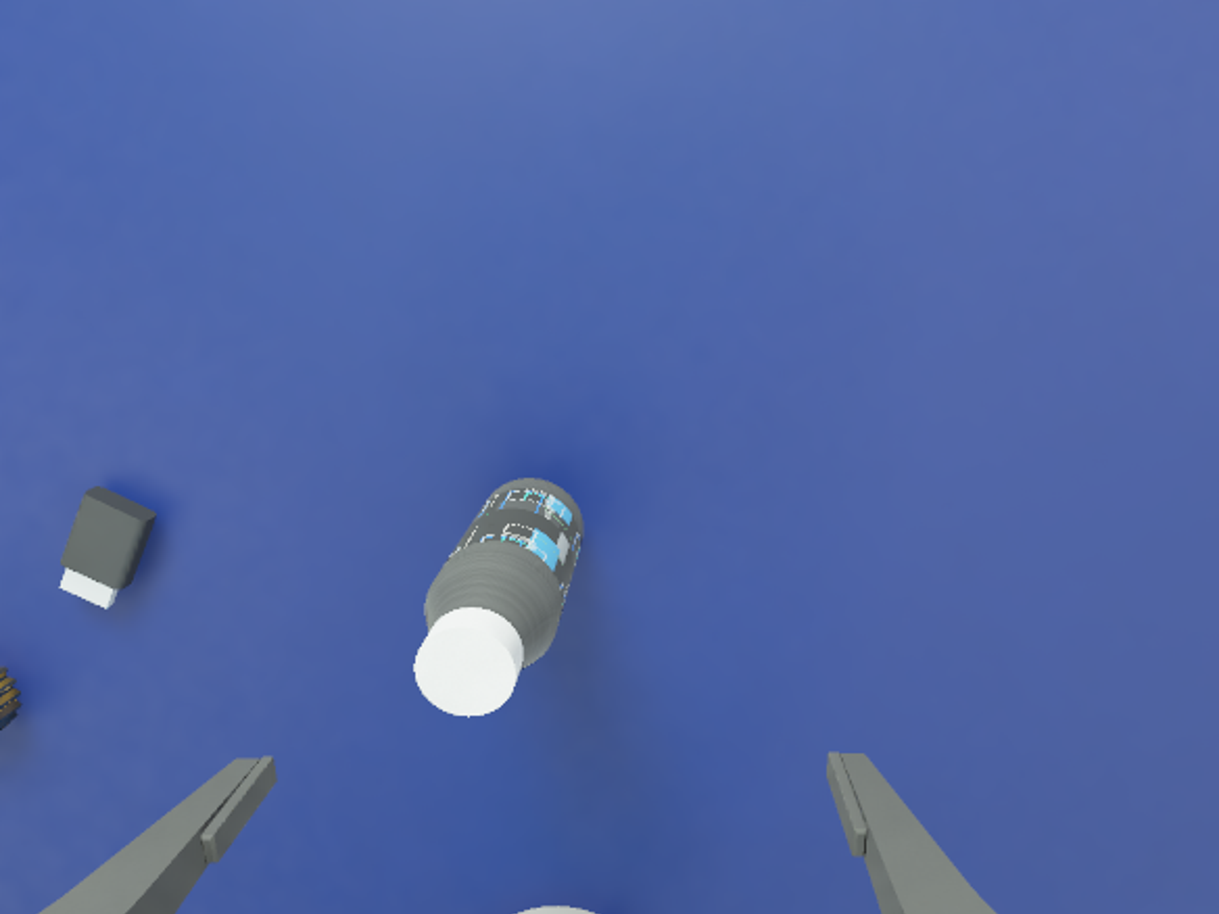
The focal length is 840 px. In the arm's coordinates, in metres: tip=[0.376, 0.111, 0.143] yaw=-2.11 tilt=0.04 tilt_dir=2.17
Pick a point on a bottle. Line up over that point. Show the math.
Bottle: at (499, 597)
Spot straight below the gripper: (622, 450)
Gap right in the picture: about -0.033 m
Gap up in the picture: about -0.020 m
Picture right, in the arm's axes = (cos(yaw), sin(yaw)) = (cos(-2.11), sin(-2.11)) = (-0.513, -0.858)
Picture up, in the arm's axes = (-sin(yaw), cos(yaw)) = (0.858, -0.513)
Move = gap right * picture right + gap up * picture up = -0.033 * (-0.513, -0.858) + (-0.020) * (0.858, -0.513) = (0.000, 0.039) m
Target = tip + move = (0.376, 0.111) + (0.000, 0.039) = (0.376, 0.150) m
Distance to move = sqrt(0.000^2 + 0.039^2) = 0.039 m
Lined up before moving (within 0.02 m)? 0.039 >= 0.02, so no
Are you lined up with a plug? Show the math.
Plug: at (105, 545)
Spot straight below the gripper: (622, 450)
Gap right in the picture: about -0.221 m
Gap up in the picture: about -0.040 m
Picture right, in the arm's axes = (cos(yaw), sin(yaw)) = (cos(-2.11), sin(-2.11)) = (-0.513, -0.858)
Picture up, in the arm's axes = (-sin(yaw), cos(yaw)) = (0.858, -0.513)
Move = gap right * picture right + gap up * picture up = -0.221 * (-0.513, -0.858) + (-0.040) * (0.858, -0.513) = (0.079, 0.210) m
Target = tip + move = (0.376, 0.111) + (0.079, 0.210) = (0.455, 0.321) m
Distance to move = sqrt(0.079^2 + 0.210^2) = 0.224 m
Lined up (within 0.02 m)? 0.224 >= 0.02, so no
